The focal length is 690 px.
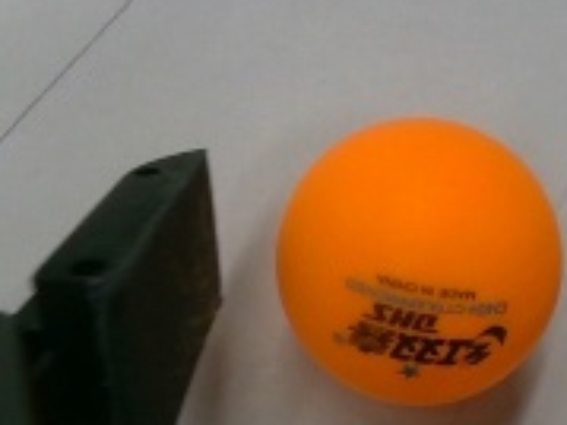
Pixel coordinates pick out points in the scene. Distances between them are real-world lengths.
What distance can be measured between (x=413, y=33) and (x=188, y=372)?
87mm

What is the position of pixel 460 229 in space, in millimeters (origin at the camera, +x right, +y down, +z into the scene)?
(21, 2, 80)

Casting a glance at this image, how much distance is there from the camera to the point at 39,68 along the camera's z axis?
137mm

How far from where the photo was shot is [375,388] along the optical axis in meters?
0.09

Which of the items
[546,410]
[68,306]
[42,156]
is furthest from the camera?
[42,156]

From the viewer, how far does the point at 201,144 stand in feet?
0.43

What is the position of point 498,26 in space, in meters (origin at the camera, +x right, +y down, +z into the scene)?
(0.045, -0.039, 0.142)

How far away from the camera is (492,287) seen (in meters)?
0.08

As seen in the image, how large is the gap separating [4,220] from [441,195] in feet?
0.25

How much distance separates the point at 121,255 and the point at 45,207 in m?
0.06

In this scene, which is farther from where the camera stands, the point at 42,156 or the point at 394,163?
the point at 42,156

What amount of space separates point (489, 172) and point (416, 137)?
1.0 cm

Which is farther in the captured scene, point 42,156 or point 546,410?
point 42,156

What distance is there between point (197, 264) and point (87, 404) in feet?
0.09

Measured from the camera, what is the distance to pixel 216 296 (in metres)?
0.10

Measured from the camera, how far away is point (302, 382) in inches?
4.37

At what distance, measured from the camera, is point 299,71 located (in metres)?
0.14

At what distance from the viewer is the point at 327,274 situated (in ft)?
0.28

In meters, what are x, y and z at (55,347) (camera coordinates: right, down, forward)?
(-0.022, 0.013, 0.071)

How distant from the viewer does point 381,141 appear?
89 mm

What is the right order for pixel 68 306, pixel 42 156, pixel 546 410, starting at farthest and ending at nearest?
pixel 42 156 → pixel 546 410 → pixel 68 306

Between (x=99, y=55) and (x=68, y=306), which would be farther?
(x=99, y=55)

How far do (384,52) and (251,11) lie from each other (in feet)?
0.09
